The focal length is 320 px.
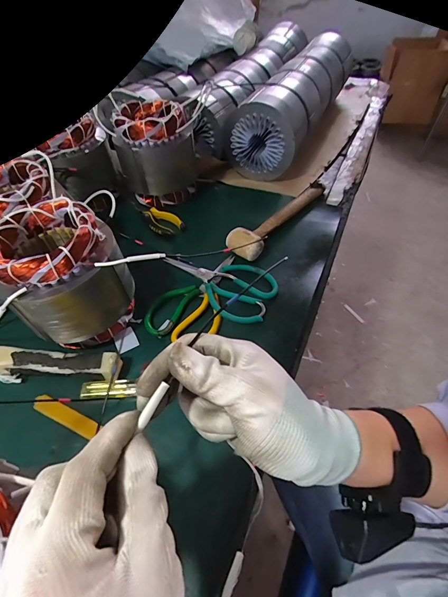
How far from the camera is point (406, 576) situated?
0.896 ft

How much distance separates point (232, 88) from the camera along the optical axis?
73.8 cm

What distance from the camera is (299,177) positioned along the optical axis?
74.5cm

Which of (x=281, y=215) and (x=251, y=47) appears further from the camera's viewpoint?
(x=251, y=47)

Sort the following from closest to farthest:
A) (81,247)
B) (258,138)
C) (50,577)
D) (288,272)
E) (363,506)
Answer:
(50,577) < (363,506) < (81,247) < (288,272) < (258,138)

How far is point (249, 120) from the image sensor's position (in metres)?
0.633

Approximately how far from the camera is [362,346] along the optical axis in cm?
131.5

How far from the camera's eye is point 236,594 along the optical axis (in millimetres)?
802

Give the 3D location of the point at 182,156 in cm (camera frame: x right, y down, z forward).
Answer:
(-8.1, -27.9, 62.1)

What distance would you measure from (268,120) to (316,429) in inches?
23.69

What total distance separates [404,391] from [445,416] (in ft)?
3.494

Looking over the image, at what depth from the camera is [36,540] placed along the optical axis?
0.143 m

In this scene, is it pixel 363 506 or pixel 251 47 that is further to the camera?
pixel 251 47

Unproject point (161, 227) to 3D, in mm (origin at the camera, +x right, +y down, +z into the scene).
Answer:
(-115, -131, 587)

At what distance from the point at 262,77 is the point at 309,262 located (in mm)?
633

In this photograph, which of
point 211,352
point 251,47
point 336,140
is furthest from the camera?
point 251,47

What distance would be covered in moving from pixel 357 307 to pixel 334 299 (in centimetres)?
10.7

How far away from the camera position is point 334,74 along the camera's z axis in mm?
856

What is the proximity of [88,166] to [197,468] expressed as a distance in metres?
0.556

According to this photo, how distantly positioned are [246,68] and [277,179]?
336mm

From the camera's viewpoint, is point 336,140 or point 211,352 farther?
point 336,140

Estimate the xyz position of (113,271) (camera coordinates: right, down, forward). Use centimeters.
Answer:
(-13.9, -3.4, 40.0)

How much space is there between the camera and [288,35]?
39.33 inches
